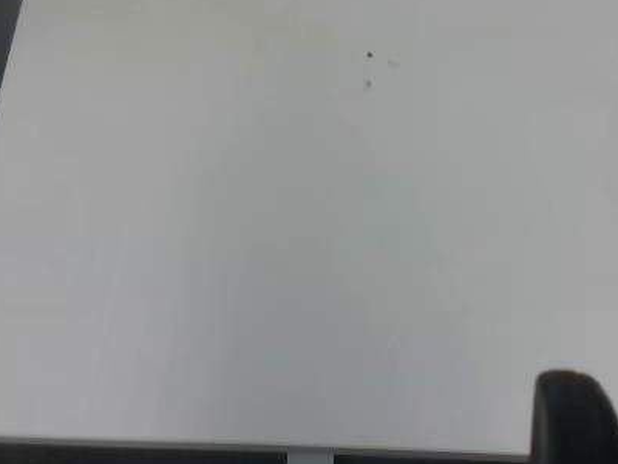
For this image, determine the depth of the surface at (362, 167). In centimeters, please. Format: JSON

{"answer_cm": 53.5}

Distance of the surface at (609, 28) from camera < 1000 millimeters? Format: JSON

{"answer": true}

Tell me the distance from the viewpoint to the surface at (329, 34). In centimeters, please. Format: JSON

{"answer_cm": 57.6}

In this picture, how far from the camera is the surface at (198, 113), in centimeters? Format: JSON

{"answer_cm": 56.0}

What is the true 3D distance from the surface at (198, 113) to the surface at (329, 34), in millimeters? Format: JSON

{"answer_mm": 94}

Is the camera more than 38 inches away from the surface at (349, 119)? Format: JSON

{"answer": false}

